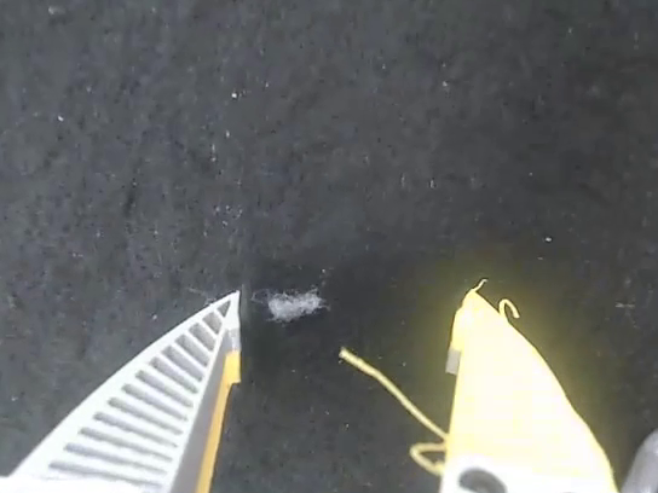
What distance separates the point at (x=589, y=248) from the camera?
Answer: Approx. 14.7 cm
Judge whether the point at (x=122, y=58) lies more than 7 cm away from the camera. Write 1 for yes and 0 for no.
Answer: 1
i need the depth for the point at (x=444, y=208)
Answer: Approx. 14.0 cm
